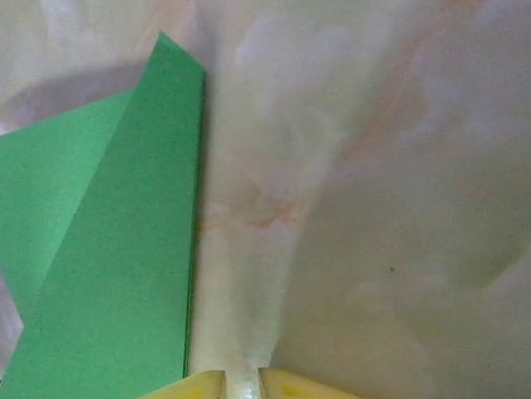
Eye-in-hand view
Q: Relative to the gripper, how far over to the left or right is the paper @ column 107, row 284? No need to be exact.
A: left by 3 cm
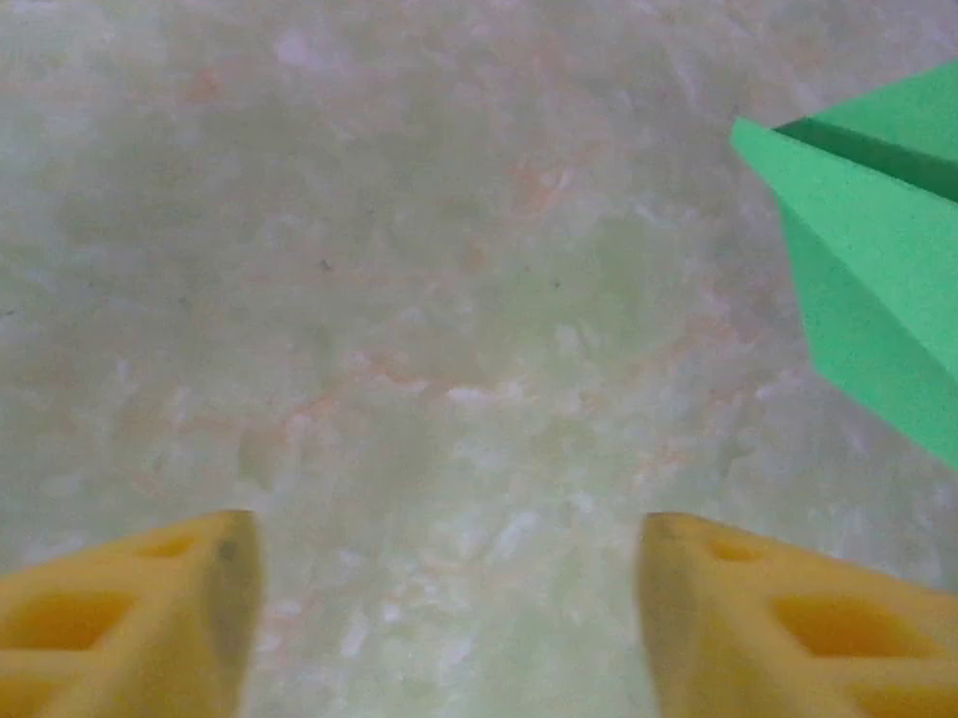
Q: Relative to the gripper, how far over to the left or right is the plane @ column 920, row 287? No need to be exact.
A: right by 17 cm
